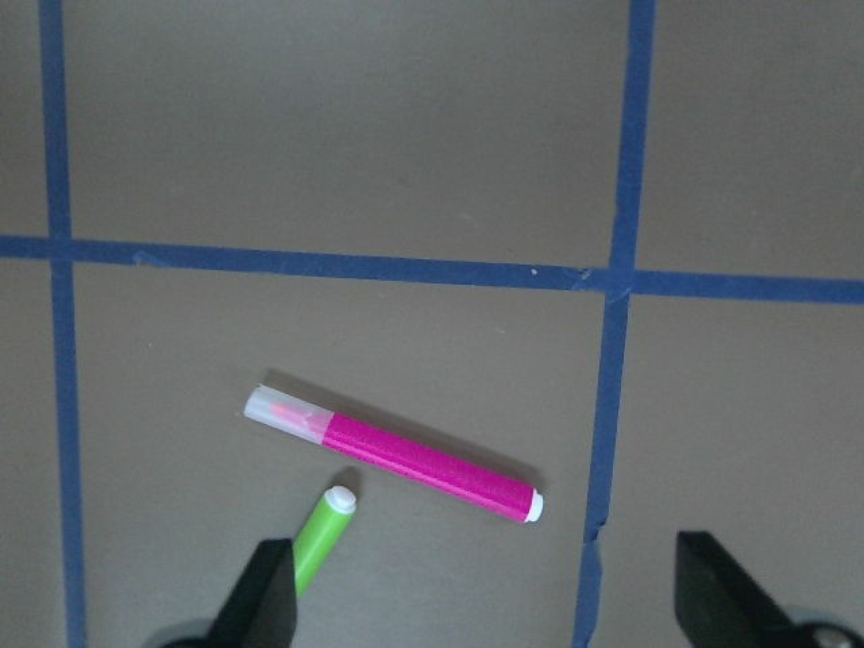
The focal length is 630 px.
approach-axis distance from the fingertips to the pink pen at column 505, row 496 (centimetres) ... 9.5
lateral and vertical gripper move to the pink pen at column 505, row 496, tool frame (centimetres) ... right: 1.6 and down: 2.2
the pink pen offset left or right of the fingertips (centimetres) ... right: 1.6
